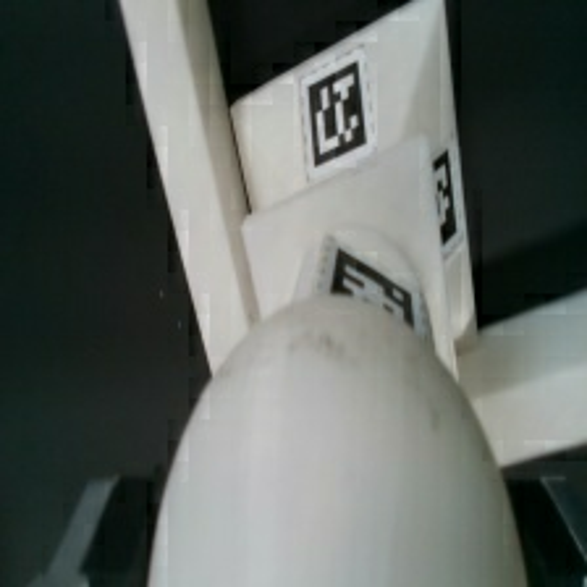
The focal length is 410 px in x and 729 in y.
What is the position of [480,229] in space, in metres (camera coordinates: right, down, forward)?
(0.078, -0.014, 0.177)

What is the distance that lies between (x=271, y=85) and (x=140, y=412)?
0.125 meters

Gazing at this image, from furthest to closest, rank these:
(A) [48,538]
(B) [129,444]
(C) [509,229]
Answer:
(A) [48,538], (B) [129,444], (C) [509,229]

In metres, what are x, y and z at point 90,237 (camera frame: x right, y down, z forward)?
(-0.101, -0.014, 0.203)

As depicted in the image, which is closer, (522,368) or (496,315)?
(522,368)

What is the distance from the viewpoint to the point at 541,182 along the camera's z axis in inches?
6.67

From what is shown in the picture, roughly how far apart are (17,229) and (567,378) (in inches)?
9.85

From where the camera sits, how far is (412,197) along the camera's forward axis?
11.3cm

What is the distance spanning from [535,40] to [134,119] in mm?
167

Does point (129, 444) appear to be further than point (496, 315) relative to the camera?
Yes

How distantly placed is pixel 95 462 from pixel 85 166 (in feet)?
0.319

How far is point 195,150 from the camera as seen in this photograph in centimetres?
15.2

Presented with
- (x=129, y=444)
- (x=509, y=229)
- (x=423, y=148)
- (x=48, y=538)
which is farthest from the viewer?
(x=48, y=538)

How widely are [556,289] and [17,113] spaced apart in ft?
0.814

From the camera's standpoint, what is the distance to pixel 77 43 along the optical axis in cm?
18.3

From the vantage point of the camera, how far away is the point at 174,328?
0.682ft

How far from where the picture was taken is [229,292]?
0.525 feet

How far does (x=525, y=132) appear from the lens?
0.545ft

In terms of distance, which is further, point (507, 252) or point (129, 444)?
point (129, 444)

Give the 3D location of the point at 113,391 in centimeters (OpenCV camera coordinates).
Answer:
(-9.8, 3.1, 22.2)

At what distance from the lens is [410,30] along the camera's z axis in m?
0.151

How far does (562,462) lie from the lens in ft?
0.629

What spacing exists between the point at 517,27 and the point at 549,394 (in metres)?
0.079
